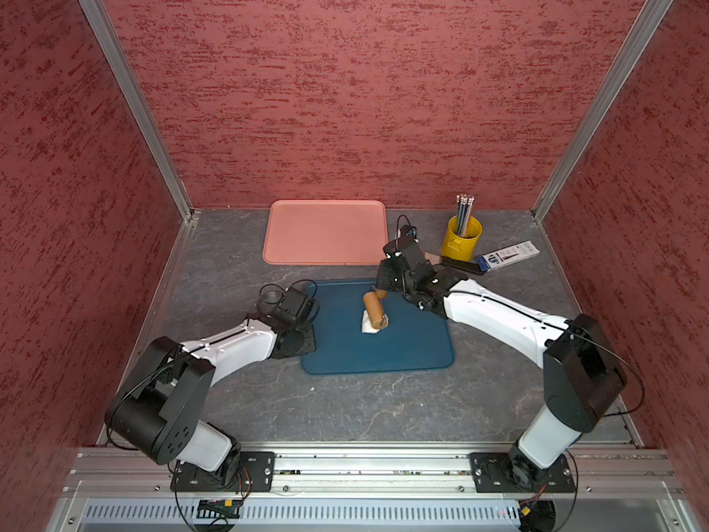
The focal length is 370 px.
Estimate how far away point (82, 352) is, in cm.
78.2
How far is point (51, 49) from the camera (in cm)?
69.5
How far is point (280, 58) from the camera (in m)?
0.878
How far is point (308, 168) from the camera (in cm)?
113.8
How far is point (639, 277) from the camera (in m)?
0.852
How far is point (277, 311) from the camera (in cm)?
73.9
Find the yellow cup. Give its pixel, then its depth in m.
(455, 246), 1.042 m
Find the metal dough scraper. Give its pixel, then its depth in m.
(450, 262), 1.078 m
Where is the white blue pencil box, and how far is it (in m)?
(493, 259), 1.095 m
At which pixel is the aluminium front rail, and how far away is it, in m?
(613, 474), 0.771 m
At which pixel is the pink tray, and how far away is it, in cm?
(305, 231), 117.6 cm
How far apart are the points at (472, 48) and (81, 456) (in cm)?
125.2
